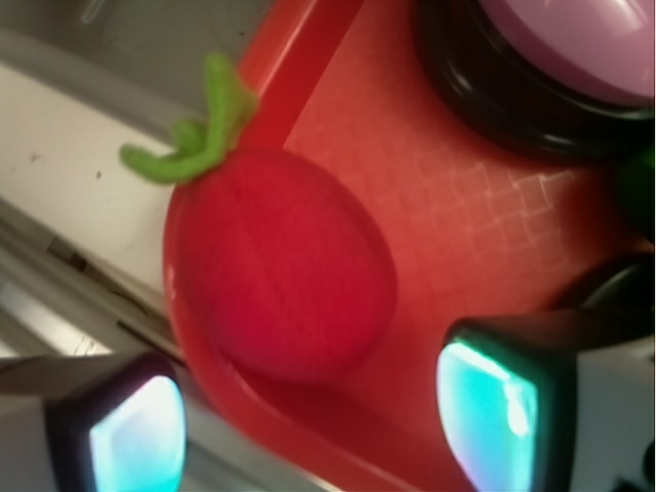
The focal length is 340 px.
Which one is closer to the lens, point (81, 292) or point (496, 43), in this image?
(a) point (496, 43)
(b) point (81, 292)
(a) point (496, 43)

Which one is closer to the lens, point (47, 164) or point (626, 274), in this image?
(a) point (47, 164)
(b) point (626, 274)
(b) point (626, 274)

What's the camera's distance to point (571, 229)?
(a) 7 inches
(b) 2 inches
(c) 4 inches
(c) 4 inches

